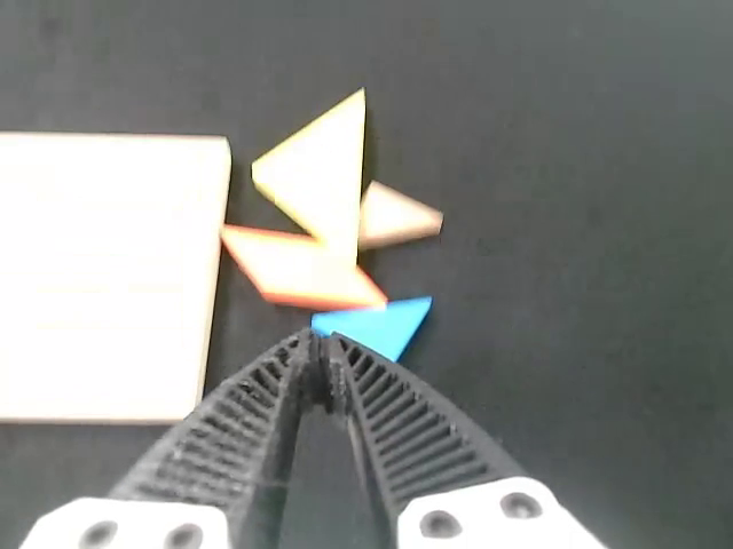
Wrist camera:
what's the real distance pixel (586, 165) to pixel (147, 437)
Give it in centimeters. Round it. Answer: 22 centimeters
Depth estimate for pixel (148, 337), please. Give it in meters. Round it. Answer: 0.20 meters
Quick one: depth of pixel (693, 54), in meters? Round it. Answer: 0.29 meters
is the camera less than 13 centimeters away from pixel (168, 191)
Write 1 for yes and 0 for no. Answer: 0
